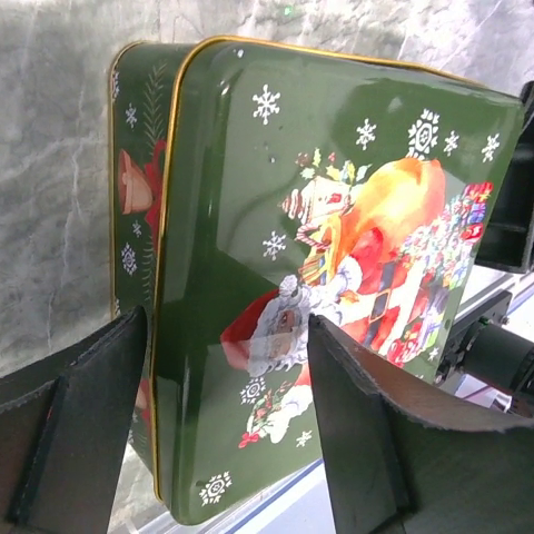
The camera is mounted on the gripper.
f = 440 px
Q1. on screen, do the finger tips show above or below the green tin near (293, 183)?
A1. below

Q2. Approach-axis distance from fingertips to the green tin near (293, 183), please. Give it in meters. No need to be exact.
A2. 0.02 meters

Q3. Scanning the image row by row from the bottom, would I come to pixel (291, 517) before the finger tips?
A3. yep

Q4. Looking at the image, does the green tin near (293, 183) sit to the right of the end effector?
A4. yep

